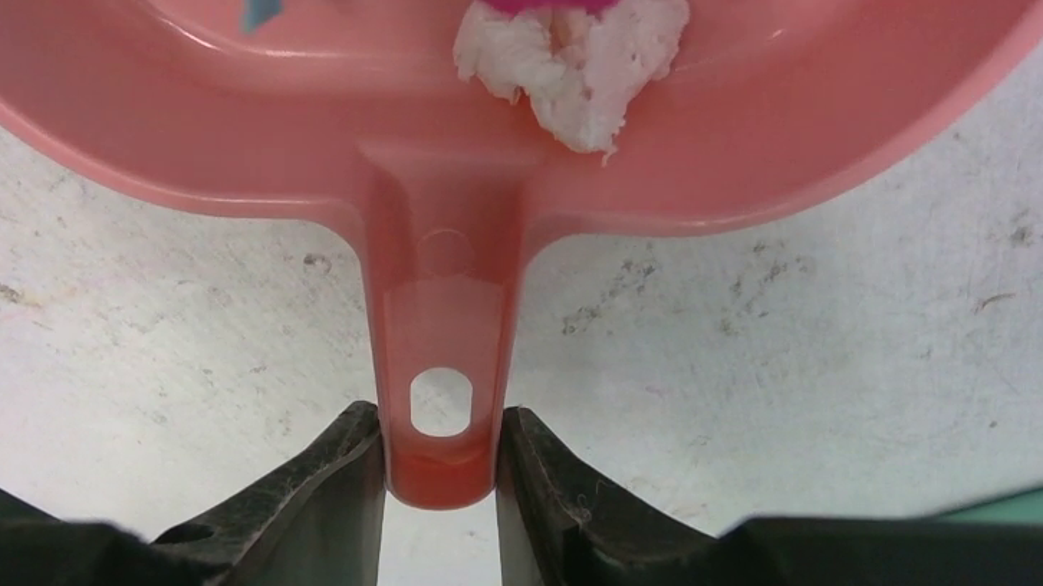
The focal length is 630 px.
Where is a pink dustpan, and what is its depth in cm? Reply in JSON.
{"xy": [311, 119], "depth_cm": 10.8}
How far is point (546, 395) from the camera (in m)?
0.175
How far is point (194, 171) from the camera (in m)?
0.095
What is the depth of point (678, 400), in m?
0.173
